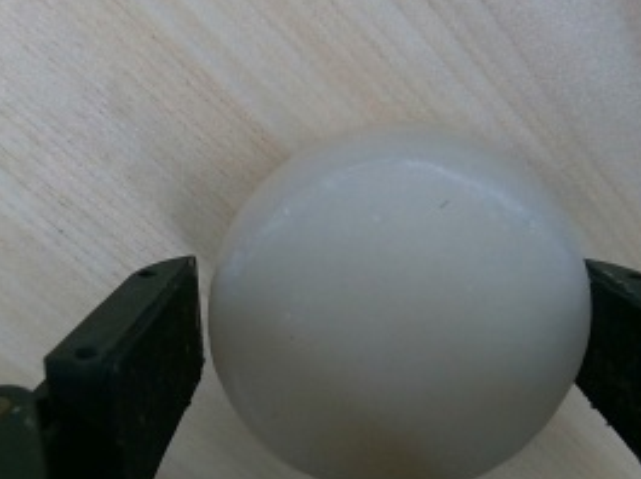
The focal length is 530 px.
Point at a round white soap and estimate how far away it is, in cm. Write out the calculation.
Position in the image: (400, 301)
Opposite edges: (211, 310), (588, 310)
Size in the image = 588 - 211 = 377 px
Real size ≈ 5.8 cm
Distance from the camera = focal length · real size / size in the image = 530 · 5.8 / 377 = 8.2 cm
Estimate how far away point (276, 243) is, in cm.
7.6
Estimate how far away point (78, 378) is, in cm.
6.3
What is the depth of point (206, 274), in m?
0.119
